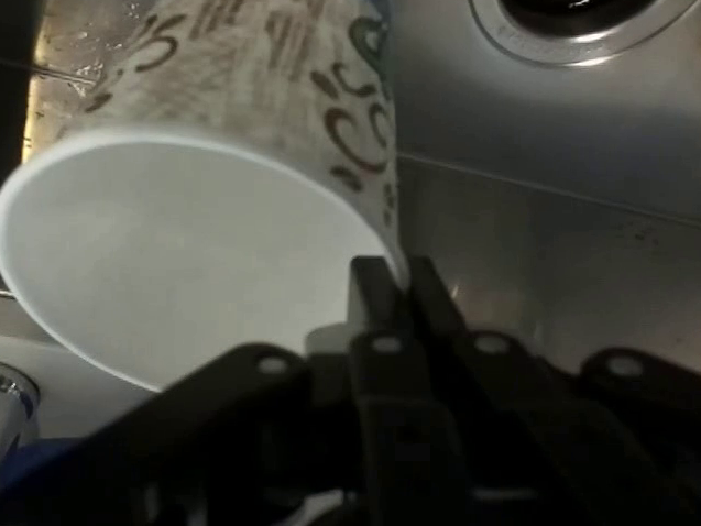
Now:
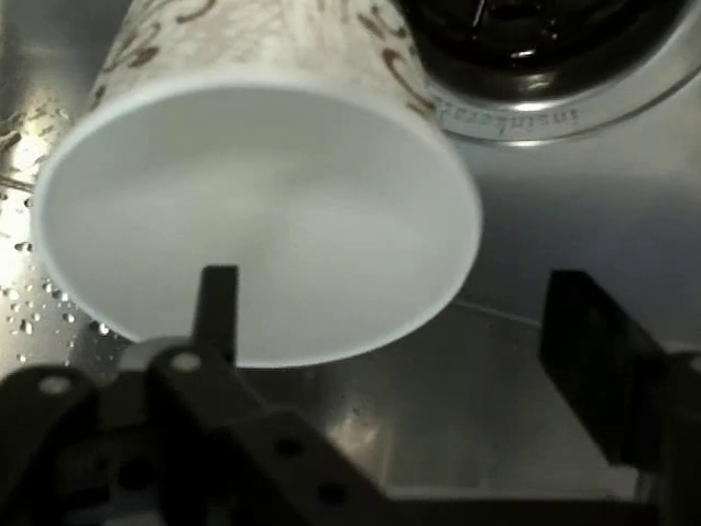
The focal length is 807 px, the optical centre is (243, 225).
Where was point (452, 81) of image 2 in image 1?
[526, 25]
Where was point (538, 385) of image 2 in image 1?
[580, 242]
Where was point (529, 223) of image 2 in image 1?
[579, 118]
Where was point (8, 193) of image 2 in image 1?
hidden
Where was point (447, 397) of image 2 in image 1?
[516, 256]
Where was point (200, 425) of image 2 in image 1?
on the gripper
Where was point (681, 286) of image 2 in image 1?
[678, 161]
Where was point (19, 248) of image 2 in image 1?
hidden
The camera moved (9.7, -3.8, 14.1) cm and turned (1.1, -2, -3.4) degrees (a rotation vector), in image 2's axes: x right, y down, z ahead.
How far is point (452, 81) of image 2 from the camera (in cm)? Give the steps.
Match in image 1: (526, 25)
Lens distortion: small
Without the rotation = (526, 25) rotated by (-1.1, 2, 3.4) degrees = (568, 57)
Parallax in x = 568 - 452 = 116 px
Pixels from centre = 568 - 243 = 325 px
Depth = (focal length * move right - pixels from centre * move ahead) / parallax = (807 * 9.7 - 325 * 14.1) / 116 = (7827.9 - 4582.5) / 116 = 3245.4 / 116 = 28.0 cm
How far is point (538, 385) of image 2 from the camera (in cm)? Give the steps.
Match in image 1: (580, 242)
Lens distortion: small
Without the rotation = (580, 242) rotated by (-1.1, 2, 3.4) degrees = (612, 279)
Parallax in y = 279 - 385 = -106 px
Pixels from centre = 279 - 225 = 54 px
Depth = (focal length * move down - pixels from centre * move ahead) / parallax = (807 * (-3.8) - 54 * 14.1) / (-106) = (-3066.6 - 761.4) / (-106) = -3828 / (-106) = 36.1 cm
